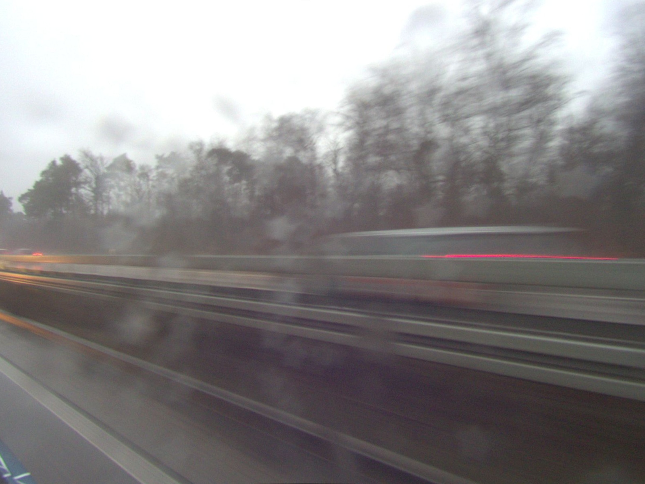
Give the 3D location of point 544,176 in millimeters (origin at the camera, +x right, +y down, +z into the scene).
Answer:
(15407, -4401, 28538)

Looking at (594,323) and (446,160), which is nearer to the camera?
(594,323)

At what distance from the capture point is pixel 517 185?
1053 inches

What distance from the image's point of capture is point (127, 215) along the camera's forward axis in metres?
69.6

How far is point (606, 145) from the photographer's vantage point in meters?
25.4

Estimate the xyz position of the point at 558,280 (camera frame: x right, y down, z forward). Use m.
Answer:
(1.65, 0.27, 2.88)

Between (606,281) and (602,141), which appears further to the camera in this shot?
(602,141)

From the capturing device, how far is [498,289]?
3.12 m

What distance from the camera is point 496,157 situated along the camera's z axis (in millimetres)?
30166

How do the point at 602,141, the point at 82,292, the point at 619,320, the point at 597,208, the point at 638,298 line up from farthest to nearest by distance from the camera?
the point at 602,141, the point at 82,292, the point at 597,208, the point at 619,320, the point at 638,298

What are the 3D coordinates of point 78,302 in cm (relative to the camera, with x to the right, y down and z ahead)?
(-637, 154, 1029)

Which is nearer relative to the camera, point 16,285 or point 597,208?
point 597,208

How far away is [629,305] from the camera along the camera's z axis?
2.72m

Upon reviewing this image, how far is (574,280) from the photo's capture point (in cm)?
282

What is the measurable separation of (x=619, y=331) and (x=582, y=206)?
304 cm

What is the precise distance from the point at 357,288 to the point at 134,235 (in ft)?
235

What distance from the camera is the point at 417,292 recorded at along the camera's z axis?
3.53 m

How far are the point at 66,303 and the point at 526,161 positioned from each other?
86.9ft

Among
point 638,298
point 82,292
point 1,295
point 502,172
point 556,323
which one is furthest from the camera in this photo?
point 502,172

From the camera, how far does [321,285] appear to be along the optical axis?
4.16 meters

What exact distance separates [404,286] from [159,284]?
541cm

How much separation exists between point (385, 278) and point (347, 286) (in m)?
0.44

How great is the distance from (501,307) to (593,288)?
901mm
